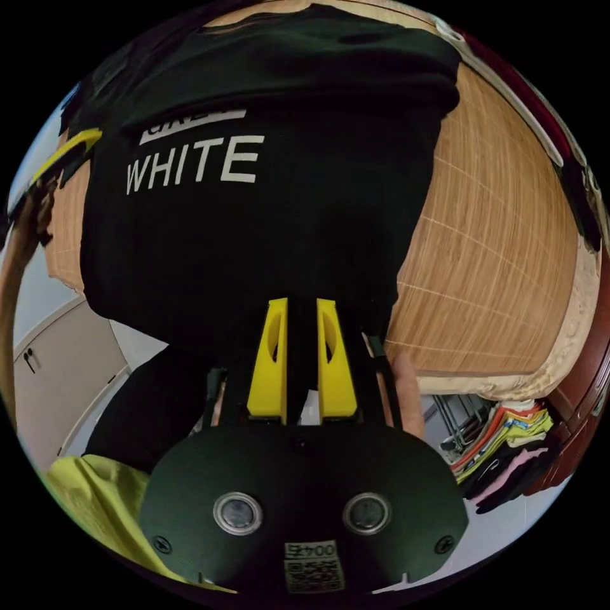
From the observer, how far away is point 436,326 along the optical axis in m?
0.15

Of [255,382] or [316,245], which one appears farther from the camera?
[316,245]

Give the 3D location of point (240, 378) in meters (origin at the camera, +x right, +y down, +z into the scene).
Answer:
(-0.028, 0.029, 0.069)

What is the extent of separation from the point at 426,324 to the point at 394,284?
0.06 m

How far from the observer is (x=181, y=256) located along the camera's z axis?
0.15m

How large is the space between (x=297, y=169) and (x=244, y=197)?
0.153 ft

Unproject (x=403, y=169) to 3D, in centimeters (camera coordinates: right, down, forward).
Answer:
(7.2, -10.3, 9.4)

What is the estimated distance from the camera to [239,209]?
0.12 meters

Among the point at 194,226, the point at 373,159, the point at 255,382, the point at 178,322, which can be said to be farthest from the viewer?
the point at 178,322

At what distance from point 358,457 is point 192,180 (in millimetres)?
210

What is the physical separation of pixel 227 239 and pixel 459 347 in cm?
27.2

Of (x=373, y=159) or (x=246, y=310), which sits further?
(x=246, y=310)

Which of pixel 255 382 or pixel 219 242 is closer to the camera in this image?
pixel 255 382

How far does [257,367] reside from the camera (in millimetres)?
73

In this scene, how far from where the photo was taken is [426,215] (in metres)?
0.11

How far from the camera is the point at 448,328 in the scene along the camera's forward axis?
152 millimetres

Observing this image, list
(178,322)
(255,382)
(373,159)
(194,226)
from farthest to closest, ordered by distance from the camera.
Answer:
(178,322), (194,226), (373,159), (255,382)

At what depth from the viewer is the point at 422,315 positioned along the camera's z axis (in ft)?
0.49

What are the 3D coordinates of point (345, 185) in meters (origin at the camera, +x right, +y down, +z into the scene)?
(0.029, -0.090, 0.108)

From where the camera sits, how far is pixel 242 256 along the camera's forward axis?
0.462 feet

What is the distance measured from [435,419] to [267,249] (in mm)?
1479

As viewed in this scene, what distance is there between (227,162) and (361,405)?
184 mm

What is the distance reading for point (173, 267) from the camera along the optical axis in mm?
152
